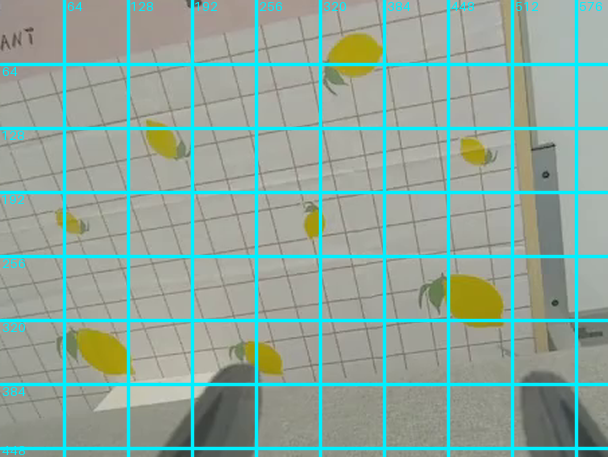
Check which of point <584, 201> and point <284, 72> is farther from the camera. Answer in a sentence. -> Given point <584, 201> and point <284, 72>, the farther one from the lens is point <584, 201>.
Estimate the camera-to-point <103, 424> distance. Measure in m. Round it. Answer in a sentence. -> Measured from the camera, point <103, 424> is 0.47 m away.
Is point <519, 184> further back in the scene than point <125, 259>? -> no
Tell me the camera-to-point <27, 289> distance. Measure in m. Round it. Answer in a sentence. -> From the viewpoint of this photo, point <27, 289> is 1.01 m away.
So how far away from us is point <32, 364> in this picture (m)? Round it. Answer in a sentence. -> The distance from the camera to point <32, 364> is 1.05 m.
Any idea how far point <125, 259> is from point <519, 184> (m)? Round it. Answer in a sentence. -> In the real scene, point <125, 259> and point <519, 184> are separated by 0.55 m, point to point.
